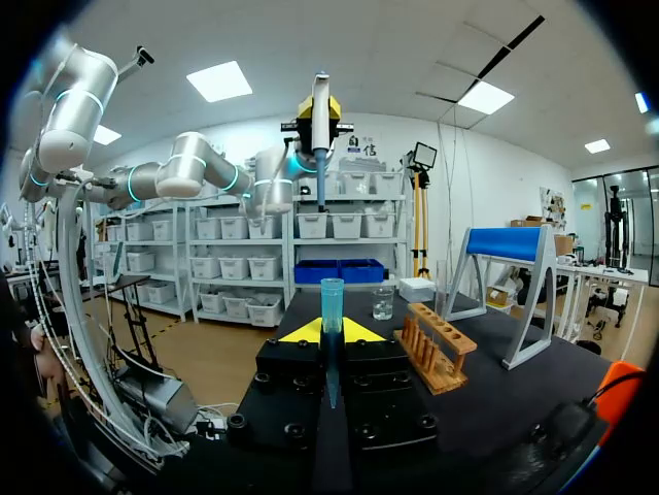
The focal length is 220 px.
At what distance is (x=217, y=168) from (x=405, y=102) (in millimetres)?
2544

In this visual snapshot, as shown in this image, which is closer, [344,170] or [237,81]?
[237,81]

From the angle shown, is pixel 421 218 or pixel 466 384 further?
pixel 421 218

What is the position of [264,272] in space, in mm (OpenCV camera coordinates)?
(-702, 314, 2092)

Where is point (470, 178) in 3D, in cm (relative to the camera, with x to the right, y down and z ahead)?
(198.9, -91.3, 263.8)

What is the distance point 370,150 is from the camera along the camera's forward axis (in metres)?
2.568

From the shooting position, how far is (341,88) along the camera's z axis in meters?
2.003

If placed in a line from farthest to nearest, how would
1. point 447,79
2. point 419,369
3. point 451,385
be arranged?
point 447,79 → point 419,369 → point 451,385

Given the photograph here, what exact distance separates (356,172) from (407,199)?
56.1cm

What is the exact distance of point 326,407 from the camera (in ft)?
0.846

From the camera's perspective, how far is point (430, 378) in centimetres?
28.5

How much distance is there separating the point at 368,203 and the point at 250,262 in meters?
1.417

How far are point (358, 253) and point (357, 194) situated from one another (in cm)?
81.6

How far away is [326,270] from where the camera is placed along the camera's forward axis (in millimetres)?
2009

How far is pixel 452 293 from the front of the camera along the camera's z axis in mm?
541

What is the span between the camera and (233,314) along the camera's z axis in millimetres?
2069

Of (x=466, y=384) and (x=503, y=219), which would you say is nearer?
(x=466, y=384)

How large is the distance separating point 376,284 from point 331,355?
1.998 metres

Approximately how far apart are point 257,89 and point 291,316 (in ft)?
7.968

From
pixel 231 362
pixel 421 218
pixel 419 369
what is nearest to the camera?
pixel 419 369

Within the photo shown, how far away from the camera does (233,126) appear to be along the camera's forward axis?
251.5cm

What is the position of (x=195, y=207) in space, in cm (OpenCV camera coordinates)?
(-176.5, -42.7, 233.6)

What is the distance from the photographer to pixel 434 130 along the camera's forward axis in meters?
2.587
